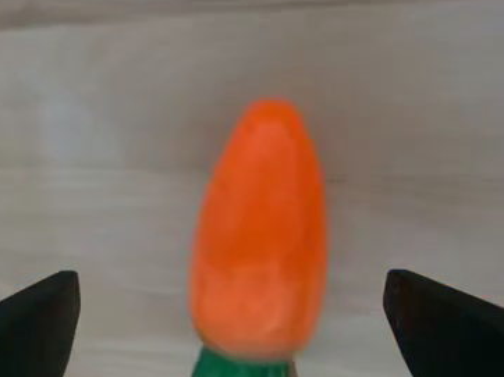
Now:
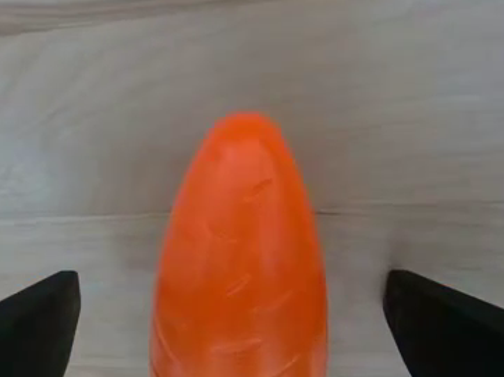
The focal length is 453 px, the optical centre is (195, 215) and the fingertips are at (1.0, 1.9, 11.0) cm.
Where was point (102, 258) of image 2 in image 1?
[153, 203]
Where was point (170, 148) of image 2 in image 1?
[212, 121]
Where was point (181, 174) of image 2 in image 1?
[219, 142]
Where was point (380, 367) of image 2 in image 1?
[368, 306]
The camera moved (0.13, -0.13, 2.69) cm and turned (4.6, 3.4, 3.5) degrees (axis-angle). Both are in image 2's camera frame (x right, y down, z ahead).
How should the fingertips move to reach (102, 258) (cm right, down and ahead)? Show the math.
In image 1: (153, 203)
Lens distortion: small
Without the rotation = (153, 203) rotated by (-4.6, -3.4, -3.5) degrees = (126, 243)
Parallax in x = 126 - 102 = 24 px
Pixels from centre = 126 - 195 = -69 px
Depth = (focal length · move right - pixels from centre · move ahead) / parallax = (453 · 0.13 - (-69) · 2.69) / 24 = (58.89 - (-185.61)) / 24 = 244.5 / 24 = 10.2 cm
Right of the camera = (x - centre x) · depth / focal length = (102 - 195) · 10.2 / 453 = -2.1 cm
Down from the camera = (y - centre y) · depth / focal length = (258 - 215) · 10.2 / 453 = 1.0 cm
From the fingertips = (right, down, depth) - fingertips = (-2.1, 1.0, 10.2) - (1.0, 1.9, 11.0) = (-3.1, -0.9, -0.8) cm
Between the fingers? maybe
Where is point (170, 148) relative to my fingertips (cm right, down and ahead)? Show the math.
In image 1: (212, 121)
Lens distortion: small
Without the rotation = (212, 121) rotated by (-4.6, -3.4, -3.5) degrees = (180, 158)
Parallax in x = 180 - 170 = 10 px
Pixels from centre = 180 - 195 = -15 px
Depth = (focal length · move right - pixels from centre · move ahead) / parallax = (453 · 0.13 - (-15) · 2.69) / 10 = (58.89 - (-40.35)) / 10 = 99.24 / 10 = 9.9 cm
Right of the camera = (x - centre x) · depth / focal length = (170 - 195) · 9.9 / 453 = -0.5 cm
Down from the camera = (y - centre y) · depth / focal length = (148 - 215) · 9.9 / 453 = -1.5 cm
From the fingertips = (right, down, depth) - fingertips = (-0.5, -1.5, 9.9) - (1.0, 1.9, 11.0) = (-1.5, -3.4, -1.1) cm
Between the fingers? no
